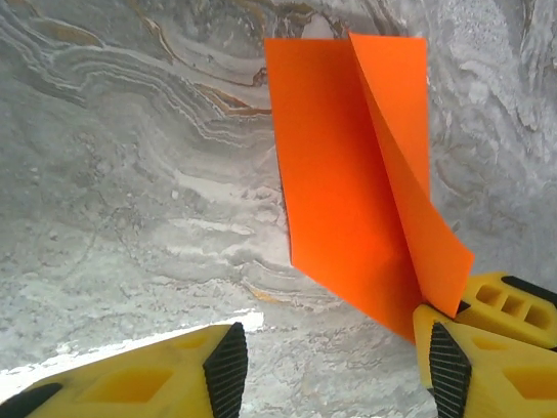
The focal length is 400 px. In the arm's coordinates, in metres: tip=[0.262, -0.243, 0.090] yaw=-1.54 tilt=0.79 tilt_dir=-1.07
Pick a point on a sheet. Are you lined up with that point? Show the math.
Sheet: pixel (348, 173)
Spot straight below the gripper: (200, 270)
Gap right in the image ~ 0.072 m
Gap up in the image ~ 0.033 m
Image right, in the arm's axes = (cos(yaw), sin(yaw)) = (cos(-1.54), sin(-1.54)) = (0.031, -1.000)
Image up, in the arm's axes = (-sin(yaw), cos(yaw)) = (1.000, 0.031)
Move = gap right * image right + gap up * image up = 0.072 * (0.031, -1.000) + 0.033 * (1.000, 0.031) = (0.035, -0.071) m
Target = tip + move = (0.262, -0.243) + (0.035, -0.071) = (0.297, -0.314) m
Distance to move = sqrt(0.035**2 + (-0.071)**2) = 0.079 m
Lined up (within 0.02 m)? 0.079 >= 0.02, so no
